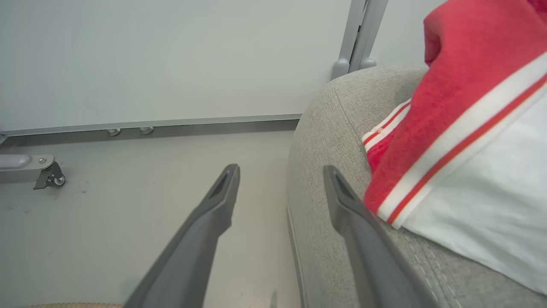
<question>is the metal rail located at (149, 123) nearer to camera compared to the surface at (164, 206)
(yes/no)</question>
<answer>No.</answer>
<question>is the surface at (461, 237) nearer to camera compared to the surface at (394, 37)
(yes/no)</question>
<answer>Yes.</answer>
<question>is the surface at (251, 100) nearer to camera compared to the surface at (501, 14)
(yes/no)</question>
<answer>No.</answer>
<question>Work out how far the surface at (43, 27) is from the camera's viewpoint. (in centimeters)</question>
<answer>About 38.2 centimeters.</answer>
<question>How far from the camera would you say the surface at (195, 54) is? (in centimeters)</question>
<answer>About 46.0 centimeters.</answer>
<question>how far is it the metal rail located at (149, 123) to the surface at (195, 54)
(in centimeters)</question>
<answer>About 24.9 centimeters.</answer>
